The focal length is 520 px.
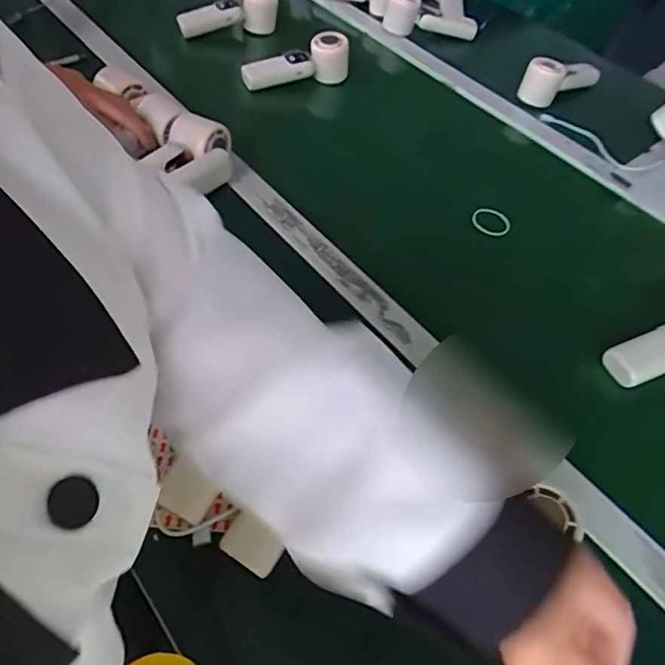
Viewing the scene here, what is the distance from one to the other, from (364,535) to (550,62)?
841 mm

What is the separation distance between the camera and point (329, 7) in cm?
101.0

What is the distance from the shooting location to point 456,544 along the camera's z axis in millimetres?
231

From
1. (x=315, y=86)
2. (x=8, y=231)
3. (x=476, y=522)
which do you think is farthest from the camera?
(x=315, y=86)

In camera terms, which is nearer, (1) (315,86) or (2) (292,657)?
(2) (292,657)

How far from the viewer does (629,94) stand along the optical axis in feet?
2.930

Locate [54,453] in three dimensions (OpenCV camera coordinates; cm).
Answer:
(-9.5, 4.1, 17.8)

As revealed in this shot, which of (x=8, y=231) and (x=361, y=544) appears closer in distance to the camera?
(x=8, y=231)

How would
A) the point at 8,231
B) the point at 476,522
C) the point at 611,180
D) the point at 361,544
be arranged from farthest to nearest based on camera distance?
the point at 611,180 → the point at 361,544 → the point at 476,522 → the point at 8,231

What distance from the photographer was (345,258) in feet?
1.937

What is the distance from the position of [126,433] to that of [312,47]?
750 mm

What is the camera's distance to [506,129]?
2.711 feet

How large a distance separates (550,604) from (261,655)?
260mm

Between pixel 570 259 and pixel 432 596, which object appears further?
pixel 570 259

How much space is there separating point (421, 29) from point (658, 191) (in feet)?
1.651

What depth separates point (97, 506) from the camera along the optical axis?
0.196m

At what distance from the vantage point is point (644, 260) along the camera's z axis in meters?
0.788

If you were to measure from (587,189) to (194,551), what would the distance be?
745mm

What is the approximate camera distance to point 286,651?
1.307 ft

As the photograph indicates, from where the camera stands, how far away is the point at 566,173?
80.9 cm

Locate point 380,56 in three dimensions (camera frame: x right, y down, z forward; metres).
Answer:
(0.088, -0.508, 0.965)

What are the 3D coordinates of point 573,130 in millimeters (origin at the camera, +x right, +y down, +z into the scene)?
(369, -310, 802)

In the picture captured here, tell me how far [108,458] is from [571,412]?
18.90 inches
